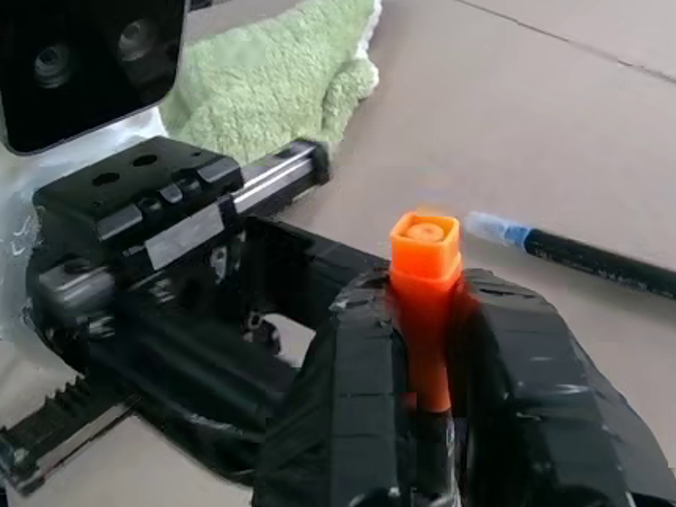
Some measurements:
What's the z-distance of the blue-capped pen @ (648, 286) from the camera, in cm? Just the number. -> 22.8
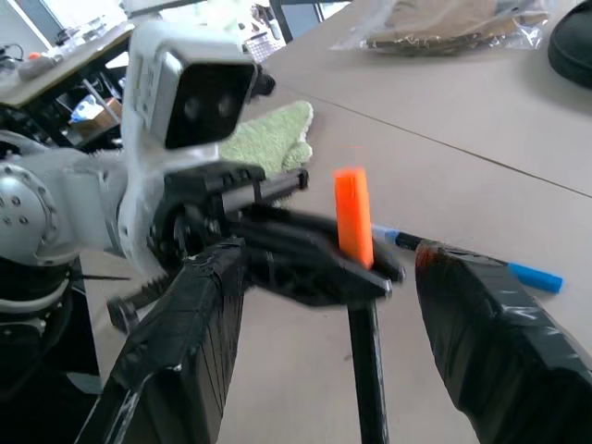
What's the z-distance of point (229, 240) from the camera, in cm? Just the number. -> 10.4
